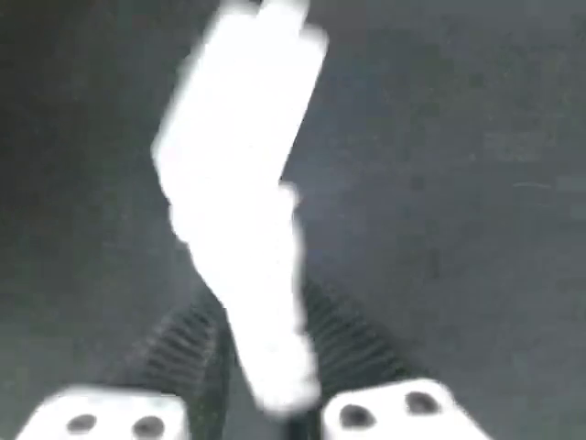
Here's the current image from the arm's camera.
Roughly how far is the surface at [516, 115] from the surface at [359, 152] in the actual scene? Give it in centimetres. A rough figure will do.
~5 centimetres

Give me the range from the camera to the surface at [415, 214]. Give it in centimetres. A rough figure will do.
~13 centimetres

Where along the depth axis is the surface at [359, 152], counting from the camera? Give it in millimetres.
~123 millimetres

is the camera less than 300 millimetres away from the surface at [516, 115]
Yep

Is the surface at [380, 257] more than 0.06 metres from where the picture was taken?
Yep

